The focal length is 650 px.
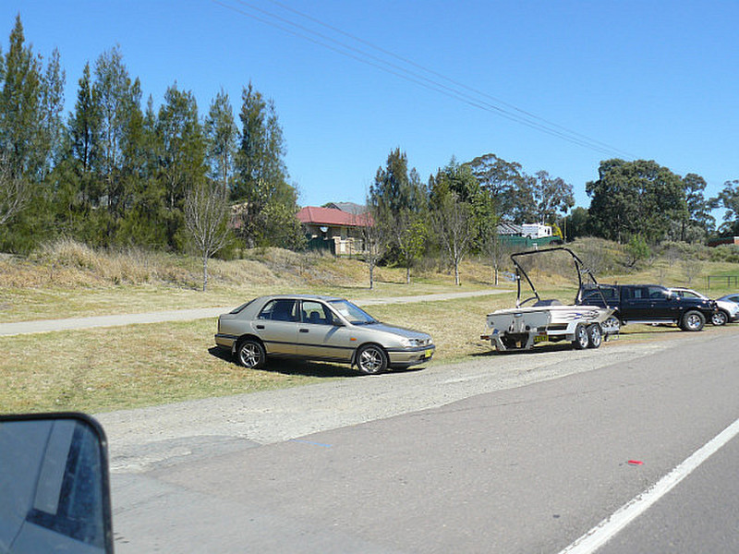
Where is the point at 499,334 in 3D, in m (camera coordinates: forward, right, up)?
(17.44, 3.47, -1.54)

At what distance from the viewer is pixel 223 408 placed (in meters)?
9.08

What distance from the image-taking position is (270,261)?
39469 millimetres

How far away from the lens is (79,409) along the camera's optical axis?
9.43 meters

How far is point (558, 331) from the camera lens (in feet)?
55.8

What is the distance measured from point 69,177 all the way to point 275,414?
26130mm

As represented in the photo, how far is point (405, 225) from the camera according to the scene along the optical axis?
45875 millimetres

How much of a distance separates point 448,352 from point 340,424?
451 inches

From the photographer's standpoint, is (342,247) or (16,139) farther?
(342,247)

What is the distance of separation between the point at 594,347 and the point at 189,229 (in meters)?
19.1

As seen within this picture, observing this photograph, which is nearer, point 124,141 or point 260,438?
point 260,438

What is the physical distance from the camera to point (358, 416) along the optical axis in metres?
8.25

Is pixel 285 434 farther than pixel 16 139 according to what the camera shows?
No

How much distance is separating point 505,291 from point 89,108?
25490 millimetres

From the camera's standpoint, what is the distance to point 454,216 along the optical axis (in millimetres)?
46969

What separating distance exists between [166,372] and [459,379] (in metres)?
6.01

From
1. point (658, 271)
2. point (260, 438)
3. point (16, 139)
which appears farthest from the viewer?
point (658, 271)

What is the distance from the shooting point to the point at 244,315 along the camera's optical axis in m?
14.7

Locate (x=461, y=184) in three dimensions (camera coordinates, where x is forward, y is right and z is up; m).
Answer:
(61.84, 8.72, 8.80)

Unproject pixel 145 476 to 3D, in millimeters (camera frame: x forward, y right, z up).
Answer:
(5656, -1943, -1734)

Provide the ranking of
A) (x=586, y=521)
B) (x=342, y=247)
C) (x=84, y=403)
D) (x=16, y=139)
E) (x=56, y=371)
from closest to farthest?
(x=586, y=521) < (x=84, y=403) < (x=56, y=371) < (x=16, y=139) < (x=342, y=247)

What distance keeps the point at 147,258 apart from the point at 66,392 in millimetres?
19787

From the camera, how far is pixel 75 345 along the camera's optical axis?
14.0 m
